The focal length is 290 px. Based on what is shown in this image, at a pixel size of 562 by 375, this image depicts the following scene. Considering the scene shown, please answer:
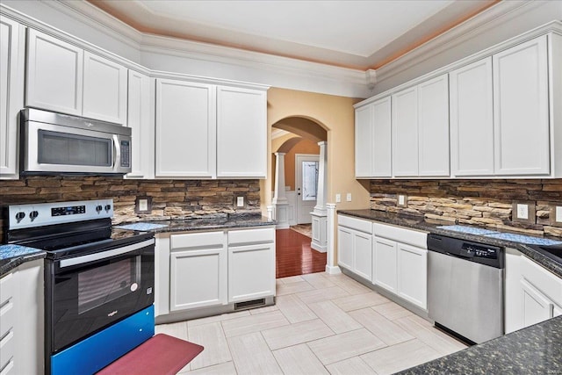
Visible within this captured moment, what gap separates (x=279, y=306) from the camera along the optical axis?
307 centimetres

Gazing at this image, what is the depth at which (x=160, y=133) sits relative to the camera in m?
2.87

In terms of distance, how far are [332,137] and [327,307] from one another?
2.25 metres

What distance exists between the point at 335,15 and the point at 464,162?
6.03ft

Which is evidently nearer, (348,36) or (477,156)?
(477,156)

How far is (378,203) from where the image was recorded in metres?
4.18

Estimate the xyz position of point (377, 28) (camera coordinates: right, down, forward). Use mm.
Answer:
(1013, -1675, 3057)

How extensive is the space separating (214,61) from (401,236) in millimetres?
2872

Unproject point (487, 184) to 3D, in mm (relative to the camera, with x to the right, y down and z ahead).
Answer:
(1937, -25, 2717)

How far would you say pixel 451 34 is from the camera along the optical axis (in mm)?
3029

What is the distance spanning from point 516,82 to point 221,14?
2586 mm

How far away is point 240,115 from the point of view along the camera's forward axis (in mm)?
3178

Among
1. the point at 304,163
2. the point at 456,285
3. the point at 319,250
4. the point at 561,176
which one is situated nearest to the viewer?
the point at 561,176

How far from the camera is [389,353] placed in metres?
2.25

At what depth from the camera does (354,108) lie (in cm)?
420

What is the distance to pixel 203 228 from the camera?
277 centimetres

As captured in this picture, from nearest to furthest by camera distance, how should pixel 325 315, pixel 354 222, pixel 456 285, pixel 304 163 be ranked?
pixel 456 285 < pixel 325 315 < pixel 354 222 < pixel 304 163

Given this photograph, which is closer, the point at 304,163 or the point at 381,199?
the point at 381,199

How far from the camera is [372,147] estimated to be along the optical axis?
3824 millimetres

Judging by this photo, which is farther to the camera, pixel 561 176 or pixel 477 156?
pixel 477 156

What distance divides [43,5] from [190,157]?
1649mm

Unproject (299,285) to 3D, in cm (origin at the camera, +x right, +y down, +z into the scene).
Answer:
(23, 124, 367)

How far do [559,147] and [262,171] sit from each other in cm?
250
